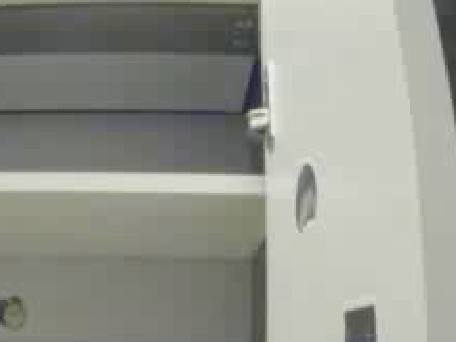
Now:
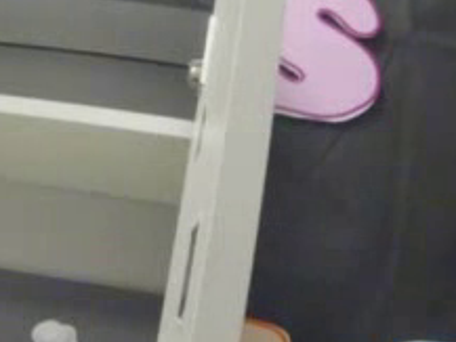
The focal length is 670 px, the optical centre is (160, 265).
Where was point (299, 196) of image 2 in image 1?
hidden
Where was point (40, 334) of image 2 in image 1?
out of view
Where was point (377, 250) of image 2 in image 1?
hidden
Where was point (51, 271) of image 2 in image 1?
out of view
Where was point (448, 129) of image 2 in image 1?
out of view
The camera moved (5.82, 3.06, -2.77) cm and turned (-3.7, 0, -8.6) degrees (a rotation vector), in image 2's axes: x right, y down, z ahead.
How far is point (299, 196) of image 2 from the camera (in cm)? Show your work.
Same point in image 1: hidden, so can't triangulate
Depth by eye ~ 75.7 cm
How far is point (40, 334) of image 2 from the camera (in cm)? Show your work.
Same point in image 1: out of view, so can't triangulate
Depth by eye ~ 73.7 cm
